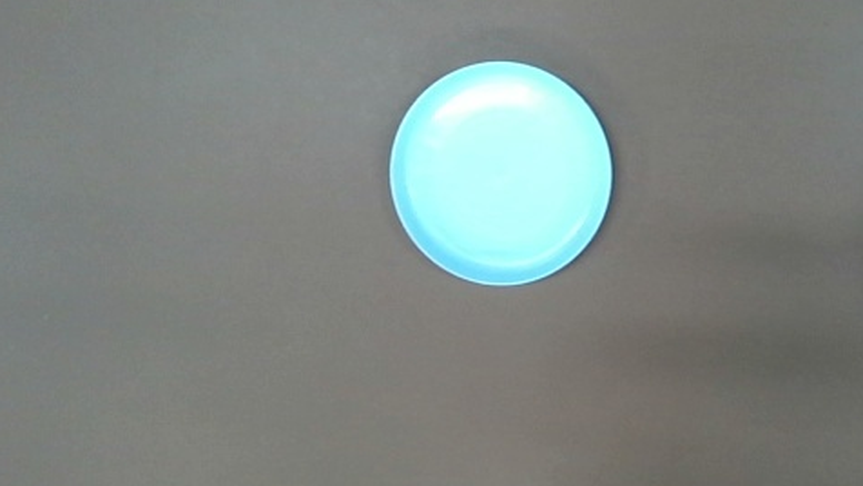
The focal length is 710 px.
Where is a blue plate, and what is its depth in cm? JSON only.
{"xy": [503, 169], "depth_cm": 59.8}
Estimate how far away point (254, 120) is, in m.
0.61
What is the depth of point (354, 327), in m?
0.64
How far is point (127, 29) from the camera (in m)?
0.60
